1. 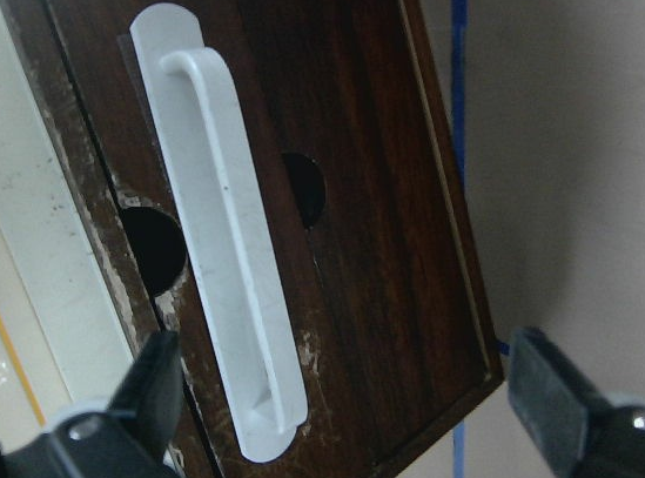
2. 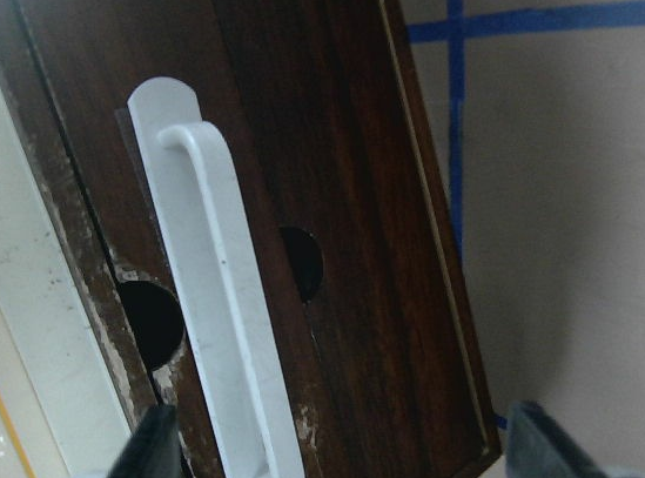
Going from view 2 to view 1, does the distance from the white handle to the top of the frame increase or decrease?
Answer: decrease
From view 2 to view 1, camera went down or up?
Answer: down
